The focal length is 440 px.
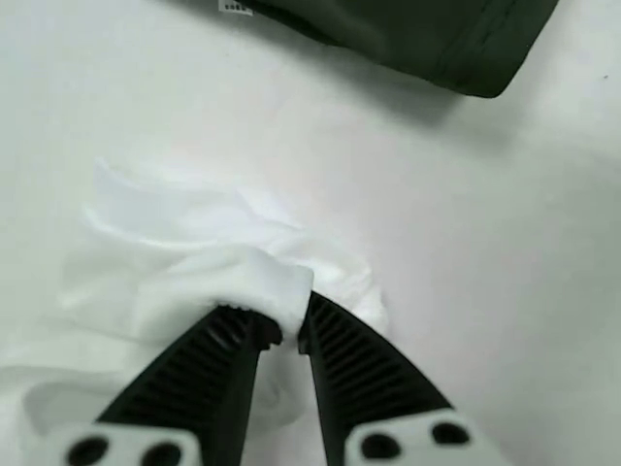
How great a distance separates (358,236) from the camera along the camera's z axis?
16.8 centimetres

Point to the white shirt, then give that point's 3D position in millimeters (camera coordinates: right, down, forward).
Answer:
[183, 252], at (-44, 7, 153)

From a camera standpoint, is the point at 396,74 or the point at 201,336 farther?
the point at 396,74

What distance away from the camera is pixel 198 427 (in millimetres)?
80

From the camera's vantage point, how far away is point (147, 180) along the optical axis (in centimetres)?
16.8

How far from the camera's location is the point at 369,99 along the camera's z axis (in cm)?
16.0

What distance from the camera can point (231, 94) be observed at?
166 mm

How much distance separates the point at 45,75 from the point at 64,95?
0.037 feet

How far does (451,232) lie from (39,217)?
0.167 meters

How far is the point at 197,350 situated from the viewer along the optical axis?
0.100m

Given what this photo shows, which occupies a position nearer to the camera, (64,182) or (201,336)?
(201,336)

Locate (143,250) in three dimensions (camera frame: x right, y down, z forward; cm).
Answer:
(-5.9, 0.7, 15.5)

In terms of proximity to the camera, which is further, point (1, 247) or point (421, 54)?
point (1, 247)

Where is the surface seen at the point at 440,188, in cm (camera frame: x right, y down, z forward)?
(4.8, -1.6, 16.2)

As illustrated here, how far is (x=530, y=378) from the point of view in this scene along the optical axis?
0.545 ft

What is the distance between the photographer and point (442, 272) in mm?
165

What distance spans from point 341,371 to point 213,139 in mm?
108

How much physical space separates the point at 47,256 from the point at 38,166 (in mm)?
38
